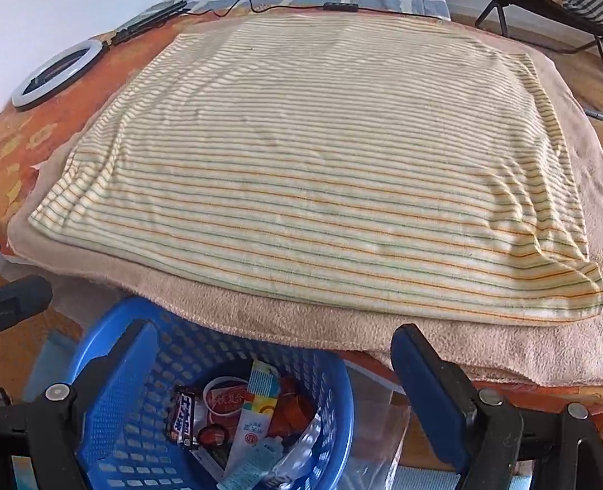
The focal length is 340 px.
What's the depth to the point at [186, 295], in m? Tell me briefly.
0.225 meters from the camera.
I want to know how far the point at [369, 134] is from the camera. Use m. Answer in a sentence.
That's 0.298 meters.
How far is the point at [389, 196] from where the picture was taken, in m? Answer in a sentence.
I'd say 0.253 meters.
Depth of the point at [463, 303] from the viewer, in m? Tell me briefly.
About 0.202 meters from the camera.
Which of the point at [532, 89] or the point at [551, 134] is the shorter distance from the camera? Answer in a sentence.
That would be the point at [551, 134].
